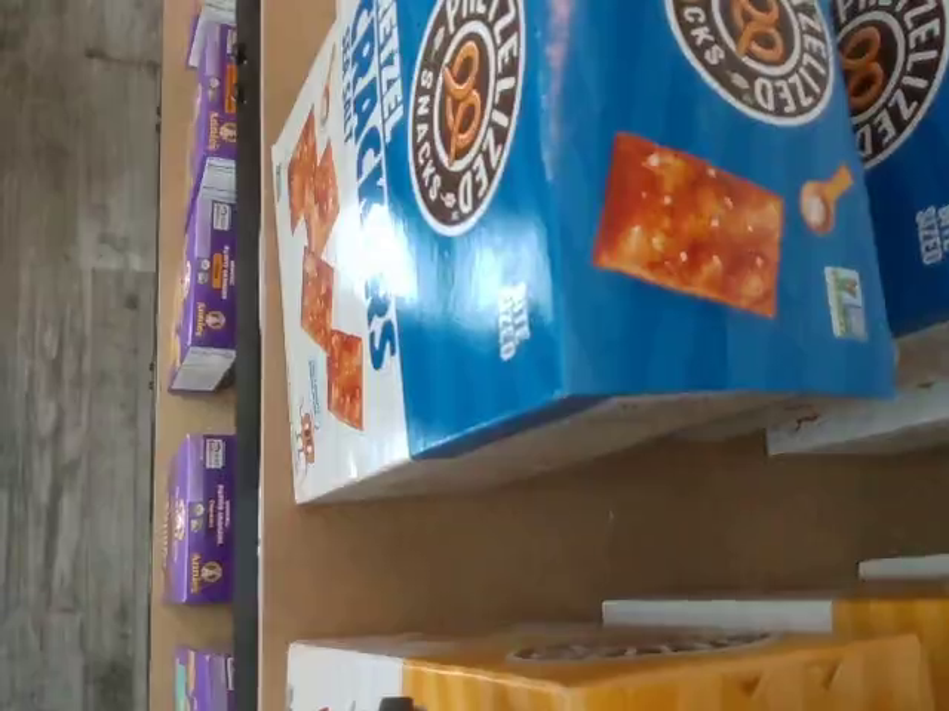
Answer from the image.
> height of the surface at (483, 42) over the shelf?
approx. 18.9 cm
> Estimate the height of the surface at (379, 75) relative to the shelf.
approx. 13.5 cm
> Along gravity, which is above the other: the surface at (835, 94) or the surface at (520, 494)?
the surface at (835, 94)
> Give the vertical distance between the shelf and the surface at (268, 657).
approx. 0.0 cm
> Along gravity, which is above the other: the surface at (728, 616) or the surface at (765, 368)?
the surface at (765, 368)
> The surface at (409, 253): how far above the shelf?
approx. 14.4 cm
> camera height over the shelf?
approx. 33.3 cm
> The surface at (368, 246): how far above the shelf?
approx. 11.7 cm
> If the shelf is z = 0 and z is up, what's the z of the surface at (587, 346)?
approx. 21.2 cm
